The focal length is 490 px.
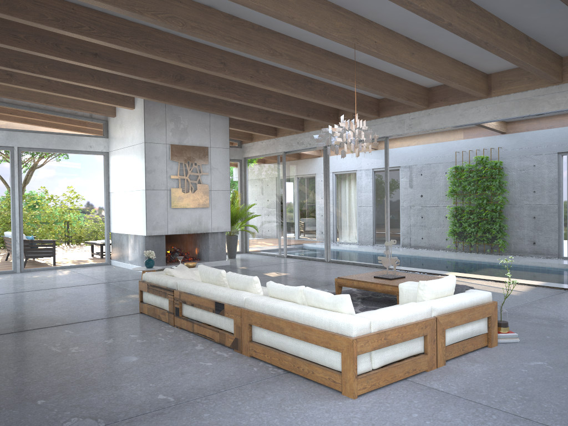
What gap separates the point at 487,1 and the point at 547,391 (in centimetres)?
442

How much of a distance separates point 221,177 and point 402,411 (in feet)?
28.1

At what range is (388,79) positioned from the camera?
8477 mm

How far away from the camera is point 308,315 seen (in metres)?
3.80

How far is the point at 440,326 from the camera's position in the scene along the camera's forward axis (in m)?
4.04

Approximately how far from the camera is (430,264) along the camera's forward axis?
37.1ft

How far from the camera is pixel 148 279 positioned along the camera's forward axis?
6.12 m

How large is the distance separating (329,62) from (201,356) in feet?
16.5

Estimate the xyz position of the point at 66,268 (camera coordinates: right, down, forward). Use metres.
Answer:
(-4.91, 1.25, 11.11)

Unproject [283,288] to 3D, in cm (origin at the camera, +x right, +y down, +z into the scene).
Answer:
(0, 66, 431)

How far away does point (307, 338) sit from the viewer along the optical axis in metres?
3.77

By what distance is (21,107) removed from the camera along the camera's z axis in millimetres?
10516

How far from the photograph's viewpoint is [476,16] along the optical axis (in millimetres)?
5842

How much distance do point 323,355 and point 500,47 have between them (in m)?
4.72

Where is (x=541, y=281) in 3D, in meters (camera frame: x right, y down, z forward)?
(4.56, 1.21, 8.71)

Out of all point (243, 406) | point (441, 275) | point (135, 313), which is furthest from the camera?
point (441, 275)

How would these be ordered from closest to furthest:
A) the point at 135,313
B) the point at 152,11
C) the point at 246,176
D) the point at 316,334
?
the point at 316,334, the point at 152,11, the point at 135,313, the point at 246,176

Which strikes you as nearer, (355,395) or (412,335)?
(355,395)

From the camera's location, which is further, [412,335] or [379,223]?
[379,223]

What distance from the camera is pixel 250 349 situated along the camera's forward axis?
4.37 meters

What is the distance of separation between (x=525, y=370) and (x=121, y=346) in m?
3.61

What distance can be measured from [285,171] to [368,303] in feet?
21.9
